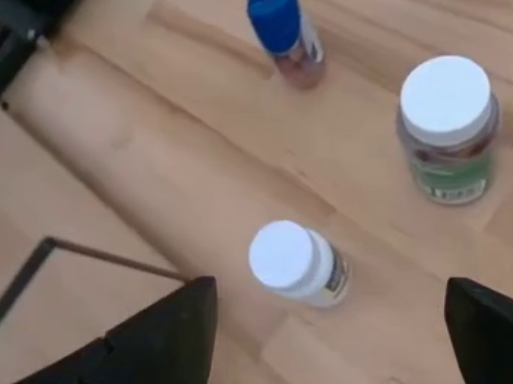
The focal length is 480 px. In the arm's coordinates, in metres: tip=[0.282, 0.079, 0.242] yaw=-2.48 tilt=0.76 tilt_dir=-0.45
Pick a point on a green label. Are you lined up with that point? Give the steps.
Green label: at (456, 183)
Spot straight below the gripper: (449, 344)
Gap right in the image ≈ 0.018 m
Gap up in the image ≈ 0.101 m
Image right, in the arm's axes = (cos(yaw), sin(yaw)) = (cos(-2.48), sin(-2.48)) = (-0.789, -0.614)
Image up, in the arm's axes = (-sin(yaw), cos(yaw)) = (0.614, -0.789)
Move = gap right × image right + gap up × image up = 0.018 × (-0.789, -0.614) + 0.101 × (0.614, -0.789) = (0.048, -0.091) m
Target = tip + move = (0.282, 0.079) + (0.048, -0.091) = (0.330, -0.012) m
Length of the move = √(0.048² + (-0.091)²) = 0.103 m
Lined up (within 0.02 m)? 0.103 ≥ 0.02, so no
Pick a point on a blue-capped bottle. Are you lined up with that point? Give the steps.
Blue-capped bottle: at (287, 35)
Spot straight below the gripper: (449, 344)
Gap right in the image ≈ -0.094 m
Gap up in the image ≈ 0.234 m
Image right, in the arm's axes = (cos(yaw), sin(yaw)) = (cos(-2.48), sin(-2.48)) = (-0.789, -0.614)
Image up, in the arm's axes = (-sin(yaw), cos(yaw)) = (0.614, -0.789)
Move = gap right × image right + gap up × image up = -0.094 × (-0.789, -0.614) + 0.234 × (0.614, -0.789) = (0.218, -0.127) m
Target = tip + move = (0.282, 0.079) + (0.218, -0.127) = (0.500, -0.048) m
Length of the move = √(0.218² + (-0.127)²) = 0.252 m
Lined up (within 0.02 m)? 0.252 ≥ 0.02, so no
